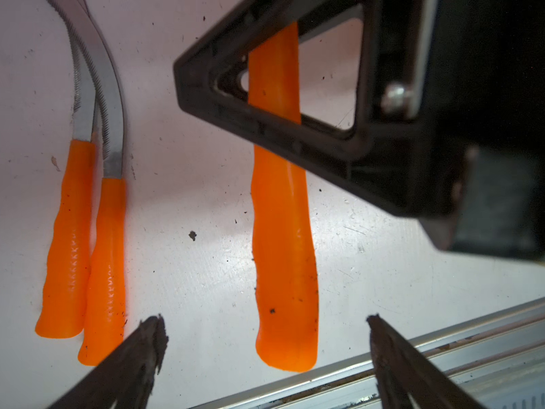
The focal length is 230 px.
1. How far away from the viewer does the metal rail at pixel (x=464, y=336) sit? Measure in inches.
Maybe 9.3 in.
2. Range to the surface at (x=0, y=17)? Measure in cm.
Roughly 14.0 cm from the viewpoint.
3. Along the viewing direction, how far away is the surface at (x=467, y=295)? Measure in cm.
The surface at (x=467, y=295) sits about 22.8 cm away.
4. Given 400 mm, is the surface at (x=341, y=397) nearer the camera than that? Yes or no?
yes
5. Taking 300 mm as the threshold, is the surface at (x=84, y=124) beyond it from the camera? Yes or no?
no
